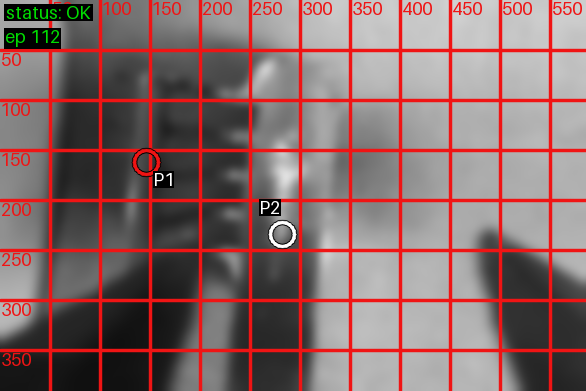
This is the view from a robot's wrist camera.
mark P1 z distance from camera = 23 centimetres.
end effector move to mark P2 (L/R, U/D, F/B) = Left: 1 centimetre / up: 2 centimetres / back: 2 centimetres.
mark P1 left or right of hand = Left.
